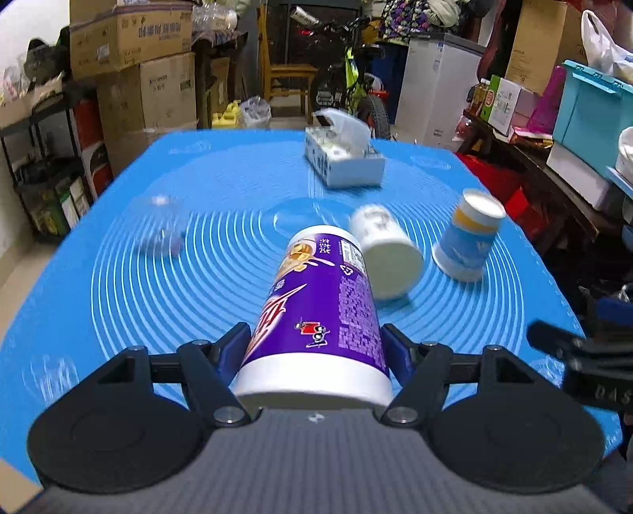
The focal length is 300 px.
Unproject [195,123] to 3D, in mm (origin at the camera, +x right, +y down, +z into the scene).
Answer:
(-559, -622, 1177)

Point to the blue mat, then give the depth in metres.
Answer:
[119,284], 0.253 metres

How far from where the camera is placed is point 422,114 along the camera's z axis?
141.7 cm

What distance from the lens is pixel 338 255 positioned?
159 millimetres

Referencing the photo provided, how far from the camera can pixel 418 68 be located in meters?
1.408

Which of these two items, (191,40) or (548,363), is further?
(191,40)

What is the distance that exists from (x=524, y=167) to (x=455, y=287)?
3.117ft

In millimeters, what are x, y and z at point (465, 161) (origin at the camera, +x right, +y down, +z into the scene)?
(590, -388, 1024)

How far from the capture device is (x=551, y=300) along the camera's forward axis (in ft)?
0.942

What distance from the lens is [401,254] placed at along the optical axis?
9.59 inches

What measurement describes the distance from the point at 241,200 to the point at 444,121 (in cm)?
137.0

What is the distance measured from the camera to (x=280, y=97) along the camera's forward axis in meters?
2.462

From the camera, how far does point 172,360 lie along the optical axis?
0.086 metres

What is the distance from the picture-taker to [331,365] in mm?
93

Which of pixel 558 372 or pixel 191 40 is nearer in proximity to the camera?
pixel 558 372

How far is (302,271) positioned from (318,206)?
0.253 m

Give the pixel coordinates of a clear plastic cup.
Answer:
(160, 227)

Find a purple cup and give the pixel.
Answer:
[317,312]

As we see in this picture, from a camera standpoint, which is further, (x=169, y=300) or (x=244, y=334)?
(x=169, y=300)

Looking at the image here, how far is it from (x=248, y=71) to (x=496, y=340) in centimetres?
223.8
